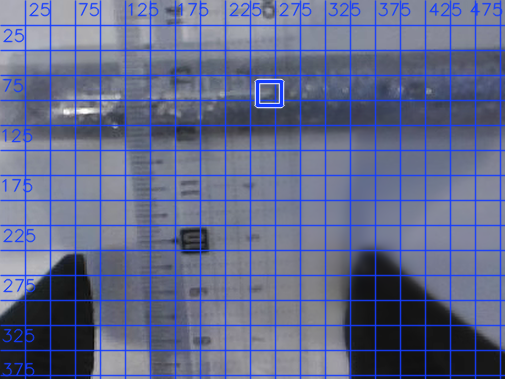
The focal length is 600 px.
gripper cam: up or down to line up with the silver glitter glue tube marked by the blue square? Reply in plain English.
In the gripper's camera frame, the direction toward the silver glitter glue tube marked by the blue square is up.
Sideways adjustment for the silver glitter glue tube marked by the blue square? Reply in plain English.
Relative to the jaws, the side-to-side position of the silver glitter glue tube marked by the blue square is 1.0 centimetres to the right.
